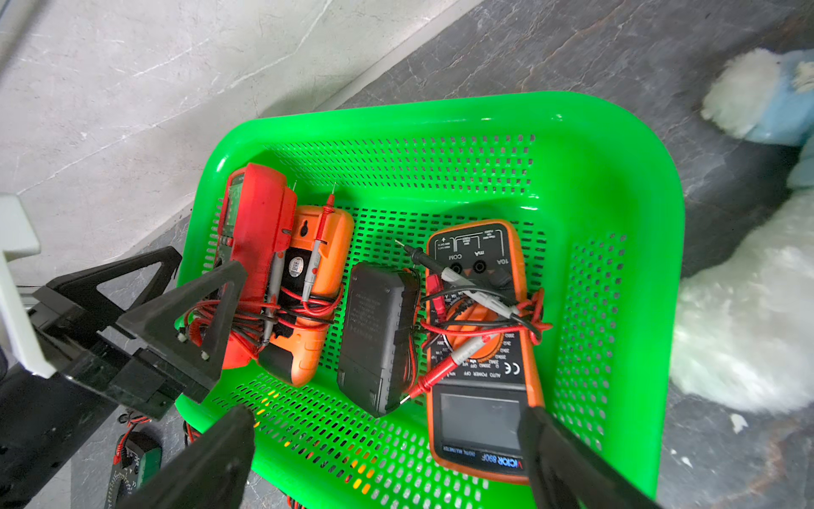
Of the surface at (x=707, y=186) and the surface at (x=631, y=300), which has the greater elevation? the surface at (x=631, y=300)
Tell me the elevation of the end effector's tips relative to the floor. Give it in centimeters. 17.6 centimeters
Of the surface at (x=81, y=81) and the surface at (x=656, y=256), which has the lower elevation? the surface at (x=656, y=256)
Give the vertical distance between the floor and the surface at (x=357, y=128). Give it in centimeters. 9.4 centimeters
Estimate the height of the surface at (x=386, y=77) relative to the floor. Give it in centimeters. 0.0 centimeters
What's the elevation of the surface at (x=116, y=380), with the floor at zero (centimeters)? 18.2 centimeters
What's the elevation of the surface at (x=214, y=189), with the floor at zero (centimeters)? 9.0 centimeters
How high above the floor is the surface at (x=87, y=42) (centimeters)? 17.7 centimeters
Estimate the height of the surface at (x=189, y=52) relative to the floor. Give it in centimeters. 12.5 centimeters
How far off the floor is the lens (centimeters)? 26.9 centimeters
